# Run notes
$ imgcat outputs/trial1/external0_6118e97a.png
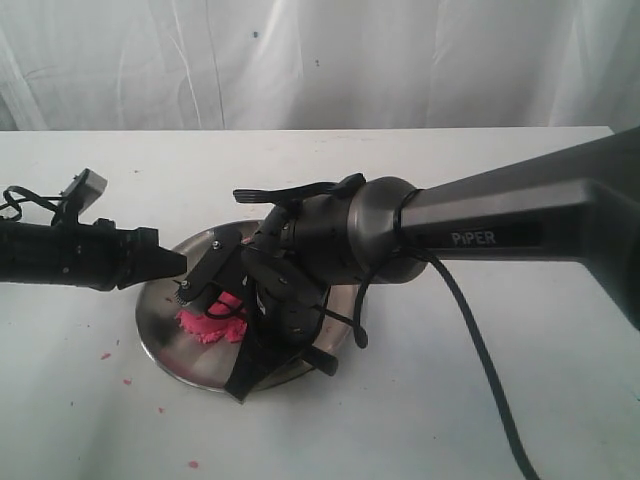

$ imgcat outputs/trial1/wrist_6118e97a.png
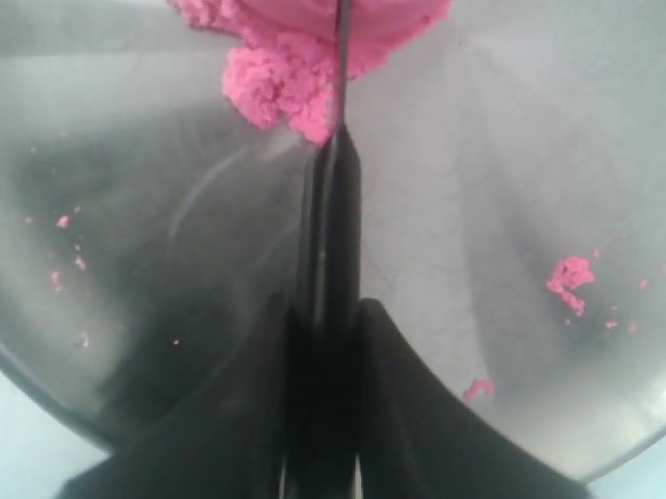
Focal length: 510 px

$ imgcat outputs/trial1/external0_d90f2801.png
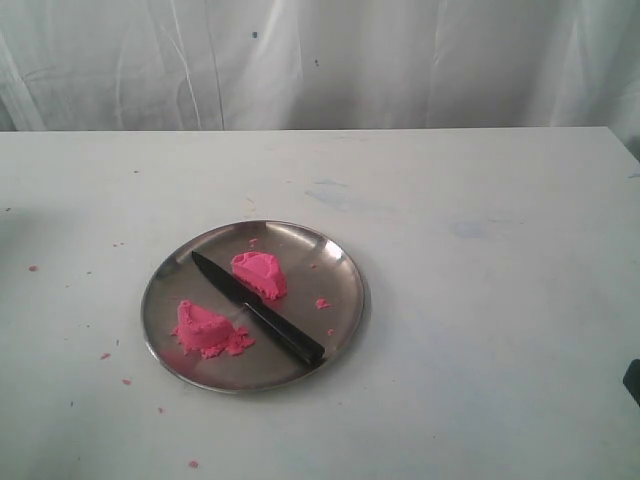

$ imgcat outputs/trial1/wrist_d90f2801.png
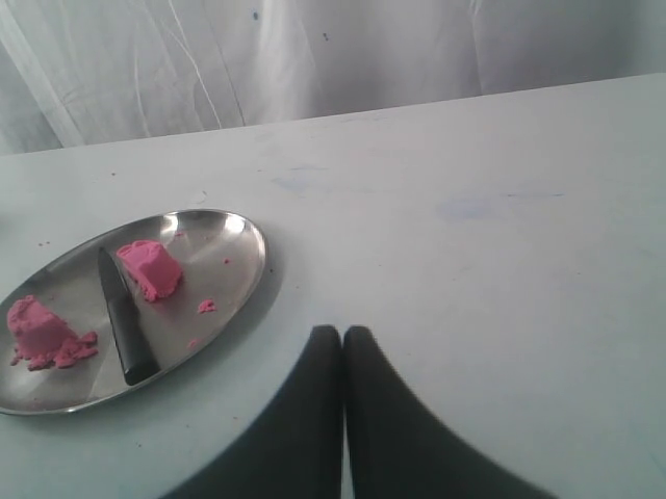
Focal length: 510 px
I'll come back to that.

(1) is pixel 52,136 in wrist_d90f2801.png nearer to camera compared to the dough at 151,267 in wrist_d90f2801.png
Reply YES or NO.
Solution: NO
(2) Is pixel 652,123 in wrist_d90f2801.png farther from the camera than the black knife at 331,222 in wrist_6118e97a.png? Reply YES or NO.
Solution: YES
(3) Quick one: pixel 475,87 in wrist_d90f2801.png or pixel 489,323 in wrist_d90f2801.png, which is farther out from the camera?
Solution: pixel 475,87 in wrist_d90f2801.png
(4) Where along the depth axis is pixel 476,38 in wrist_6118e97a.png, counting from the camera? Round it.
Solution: 0.14 metres
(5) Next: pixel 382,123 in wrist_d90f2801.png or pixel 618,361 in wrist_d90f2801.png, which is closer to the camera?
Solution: pixel 618,361 in wrist_d90f2801.png
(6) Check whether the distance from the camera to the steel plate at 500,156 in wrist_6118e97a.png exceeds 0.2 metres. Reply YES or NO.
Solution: NO
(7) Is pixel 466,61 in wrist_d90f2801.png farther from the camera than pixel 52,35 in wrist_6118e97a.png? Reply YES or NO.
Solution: YES
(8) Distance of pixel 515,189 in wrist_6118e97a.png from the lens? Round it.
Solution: 0.14 metres
